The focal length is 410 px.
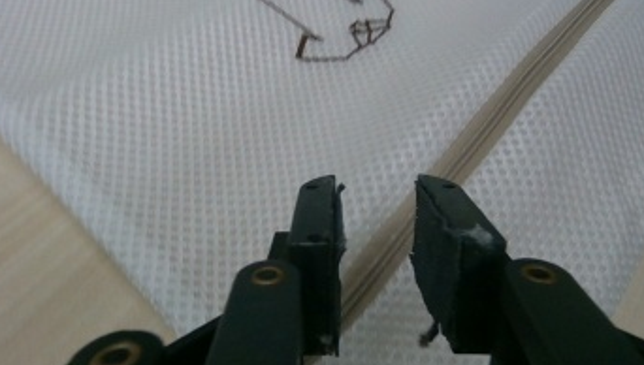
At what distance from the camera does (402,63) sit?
0.192 metres

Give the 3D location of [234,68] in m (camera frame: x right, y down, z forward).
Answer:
(-0.040, -0.052, 0.189)

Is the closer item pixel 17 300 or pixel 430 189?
pixel 430 189

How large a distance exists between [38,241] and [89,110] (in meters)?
0.058

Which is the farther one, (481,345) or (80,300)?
(80,300)

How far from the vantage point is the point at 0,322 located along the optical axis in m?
0.139

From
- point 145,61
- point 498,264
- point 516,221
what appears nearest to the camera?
point 498,264

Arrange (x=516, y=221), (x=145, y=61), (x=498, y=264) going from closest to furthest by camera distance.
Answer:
(x=498, y=264) → (x=516, y=221) → (x=145, y=61)

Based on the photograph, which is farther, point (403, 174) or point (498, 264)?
point (403, 174)

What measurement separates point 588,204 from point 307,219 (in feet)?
0.419

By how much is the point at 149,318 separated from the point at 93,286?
3.0cm

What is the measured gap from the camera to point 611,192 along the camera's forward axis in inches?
6.11

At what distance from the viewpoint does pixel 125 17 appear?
20.3 centimetres

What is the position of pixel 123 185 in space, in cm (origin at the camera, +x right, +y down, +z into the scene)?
(-7.7, 0.1, 16.3)

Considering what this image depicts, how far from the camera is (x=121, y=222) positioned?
0.155m

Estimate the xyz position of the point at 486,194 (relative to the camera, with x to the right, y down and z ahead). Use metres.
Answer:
(0.059, 0.004, 0.144)

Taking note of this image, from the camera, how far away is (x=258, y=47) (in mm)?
195

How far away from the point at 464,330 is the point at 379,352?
4.5cm

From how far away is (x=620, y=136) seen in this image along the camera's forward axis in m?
0.168

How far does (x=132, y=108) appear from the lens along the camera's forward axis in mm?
179

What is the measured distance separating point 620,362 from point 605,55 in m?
0.188

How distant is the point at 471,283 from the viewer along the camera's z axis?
0.071 meters

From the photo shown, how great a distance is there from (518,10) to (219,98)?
0.523 ft
